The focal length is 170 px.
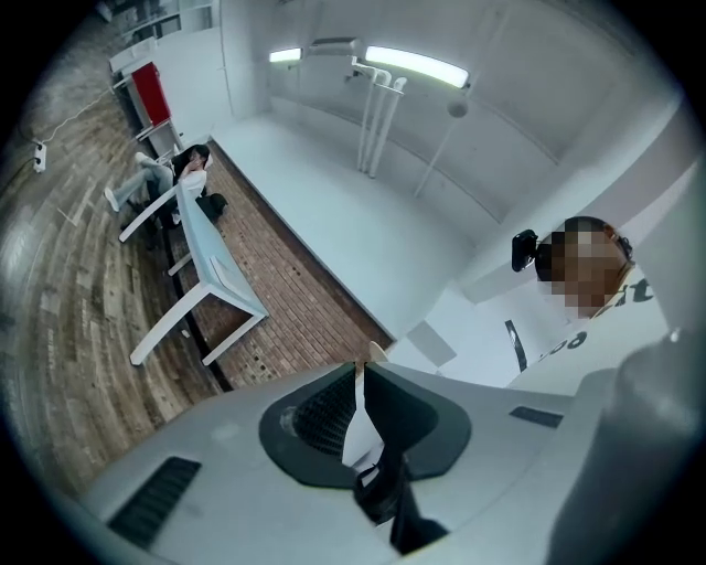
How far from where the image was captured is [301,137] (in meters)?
2.44

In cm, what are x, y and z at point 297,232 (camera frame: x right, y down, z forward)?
(-62.4, -51.7, 163.3)

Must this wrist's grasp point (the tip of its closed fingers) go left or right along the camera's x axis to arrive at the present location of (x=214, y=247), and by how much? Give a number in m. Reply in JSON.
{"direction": "left", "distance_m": 1.069}

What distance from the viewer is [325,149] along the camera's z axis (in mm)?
2335

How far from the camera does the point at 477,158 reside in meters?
1.41

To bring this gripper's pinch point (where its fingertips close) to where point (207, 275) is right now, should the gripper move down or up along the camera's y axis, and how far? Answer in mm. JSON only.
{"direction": "up", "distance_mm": 87}

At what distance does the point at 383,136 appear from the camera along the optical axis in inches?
63.41

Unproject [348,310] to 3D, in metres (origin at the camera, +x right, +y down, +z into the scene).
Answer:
(-0.091, 0.269, 1.556)

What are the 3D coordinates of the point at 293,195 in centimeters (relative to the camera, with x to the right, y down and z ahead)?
(-77.3, -105.0, 182.5)

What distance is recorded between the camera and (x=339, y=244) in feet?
5.41

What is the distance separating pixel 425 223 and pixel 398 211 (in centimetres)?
36.8

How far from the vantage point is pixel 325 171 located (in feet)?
6.84

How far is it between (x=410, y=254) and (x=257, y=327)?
168.5 centimetres

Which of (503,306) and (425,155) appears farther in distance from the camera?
(425,155)

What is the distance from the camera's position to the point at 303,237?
1.62m

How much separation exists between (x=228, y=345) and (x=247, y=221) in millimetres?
1434

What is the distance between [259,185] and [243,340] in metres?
1.88

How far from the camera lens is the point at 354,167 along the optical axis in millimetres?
2219

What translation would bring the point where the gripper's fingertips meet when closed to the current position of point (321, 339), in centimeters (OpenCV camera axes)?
(-32.8, 45.3, 130.8)

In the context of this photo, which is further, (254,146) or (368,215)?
(254,146)

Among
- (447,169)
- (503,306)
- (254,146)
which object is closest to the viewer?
(503,306)

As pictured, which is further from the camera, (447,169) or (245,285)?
(447,169)

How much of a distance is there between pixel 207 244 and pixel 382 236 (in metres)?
1.56

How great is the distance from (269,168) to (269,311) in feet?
6.78

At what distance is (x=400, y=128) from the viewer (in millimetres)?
1684

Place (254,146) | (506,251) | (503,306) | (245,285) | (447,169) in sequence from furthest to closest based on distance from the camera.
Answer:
(254,146)
(447,169)
(503,306)
(245,285)
(506,251)

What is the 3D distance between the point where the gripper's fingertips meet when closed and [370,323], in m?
1.47
